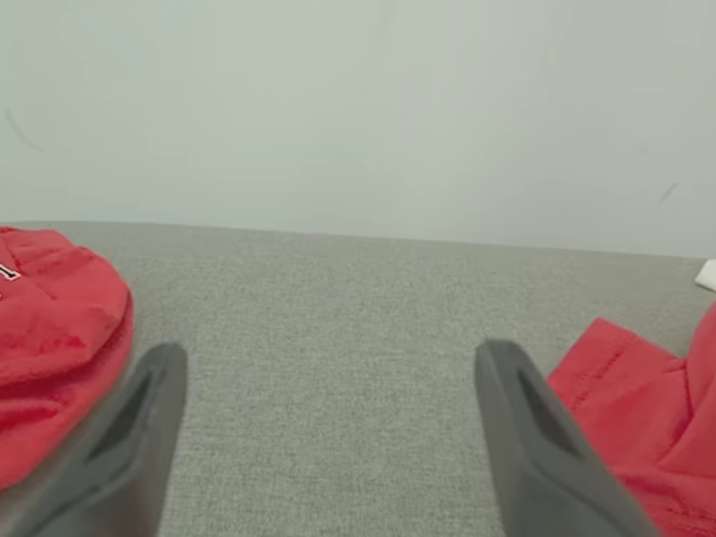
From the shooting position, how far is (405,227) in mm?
664

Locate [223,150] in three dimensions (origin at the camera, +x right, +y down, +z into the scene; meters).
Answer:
(-0.120, -0.105, 0.638)

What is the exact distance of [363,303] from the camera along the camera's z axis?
38.5 cm

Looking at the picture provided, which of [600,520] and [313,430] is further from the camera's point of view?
[313,430]

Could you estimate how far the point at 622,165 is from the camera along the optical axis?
0.64m

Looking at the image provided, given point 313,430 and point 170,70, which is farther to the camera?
point 170,70

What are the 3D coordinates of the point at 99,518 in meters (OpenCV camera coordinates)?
(-0.029, 0.028, 0.074)

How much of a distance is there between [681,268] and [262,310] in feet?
0.93

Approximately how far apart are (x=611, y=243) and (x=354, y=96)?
0.906 ft

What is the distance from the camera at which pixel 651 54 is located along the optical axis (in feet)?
2.00

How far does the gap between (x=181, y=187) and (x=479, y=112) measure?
275 mm

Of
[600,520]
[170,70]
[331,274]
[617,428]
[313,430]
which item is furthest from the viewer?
[170,70]

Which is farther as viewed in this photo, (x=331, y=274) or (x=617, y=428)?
(x=331, y=274)

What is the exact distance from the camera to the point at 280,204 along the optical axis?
65.6 cm

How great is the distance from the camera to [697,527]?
204 millimetres

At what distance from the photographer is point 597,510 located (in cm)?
7.6

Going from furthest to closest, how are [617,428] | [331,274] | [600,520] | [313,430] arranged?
1. [331,274]
2. [313,430]
3. [617,428]
4. [600,520]

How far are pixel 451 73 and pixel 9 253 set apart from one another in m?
0.40

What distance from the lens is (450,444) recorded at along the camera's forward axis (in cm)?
28.0

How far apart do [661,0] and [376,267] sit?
35.6cm

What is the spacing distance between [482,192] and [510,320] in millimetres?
297

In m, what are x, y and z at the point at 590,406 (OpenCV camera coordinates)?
(0.092, 0.055, 0.275)

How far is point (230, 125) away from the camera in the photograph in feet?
2.06
